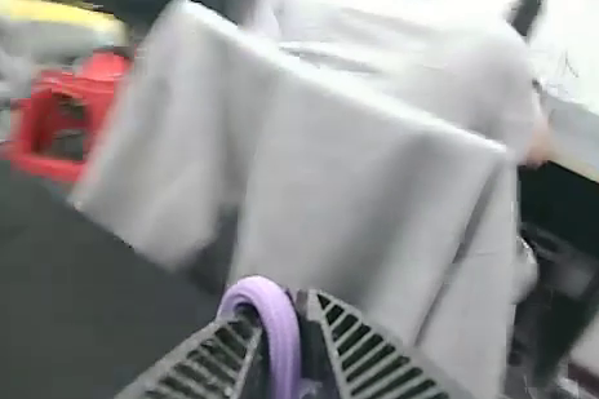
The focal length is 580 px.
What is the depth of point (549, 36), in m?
1.716
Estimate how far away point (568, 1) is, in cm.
166.9
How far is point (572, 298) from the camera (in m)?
1.818
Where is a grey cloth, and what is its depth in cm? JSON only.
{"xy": [368, 202], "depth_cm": 65.8}
